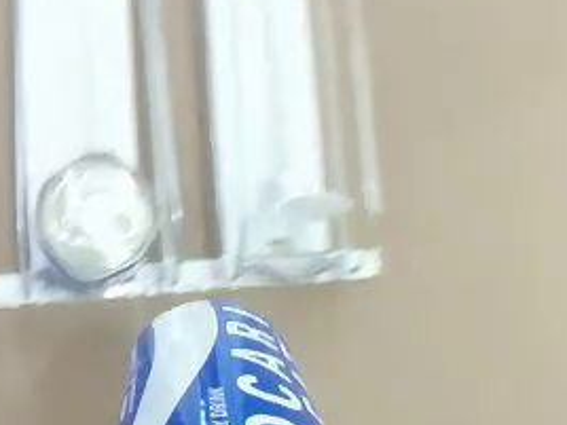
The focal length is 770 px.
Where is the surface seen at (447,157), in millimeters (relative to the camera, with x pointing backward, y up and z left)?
(-521, 39, -112)

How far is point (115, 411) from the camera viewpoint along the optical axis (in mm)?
437

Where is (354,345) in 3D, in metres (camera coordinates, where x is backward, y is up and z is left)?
(-0.485, -0.084, -0.046)

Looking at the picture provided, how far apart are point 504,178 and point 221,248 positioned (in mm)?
212

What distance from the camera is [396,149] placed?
1.676 ft

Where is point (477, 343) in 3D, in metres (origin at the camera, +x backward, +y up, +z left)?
(-0.510, -0.087, -0.133)

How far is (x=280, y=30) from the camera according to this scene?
0.49 m

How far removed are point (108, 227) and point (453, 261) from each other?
27.6 centimetres

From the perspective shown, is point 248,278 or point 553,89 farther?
point 553,89

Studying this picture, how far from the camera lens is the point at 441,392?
1.634ft

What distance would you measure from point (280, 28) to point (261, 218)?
127 mm

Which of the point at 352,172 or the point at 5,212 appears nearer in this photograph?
the point at 5,212

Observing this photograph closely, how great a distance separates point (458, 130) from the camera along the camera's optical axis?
52.6cm

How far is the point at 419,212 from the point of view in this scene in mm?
510

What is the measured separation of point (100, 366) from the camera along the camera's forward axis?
1.436 ft

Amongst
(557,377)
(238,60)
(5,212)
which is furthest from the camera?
(557,377)

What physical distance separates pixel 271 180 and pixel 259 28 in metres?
0.10

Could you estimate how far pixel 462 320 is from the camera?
0.51 meters

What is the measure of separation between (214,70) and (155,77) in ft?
0.12

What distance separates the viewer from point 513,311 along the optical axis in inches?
20.53

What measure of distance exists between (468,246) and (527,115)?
0.11m

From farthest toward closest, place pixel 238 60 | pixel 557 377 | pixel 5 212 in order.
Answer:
pixel 557 377 → pixel 238 60 → pixel 5 212
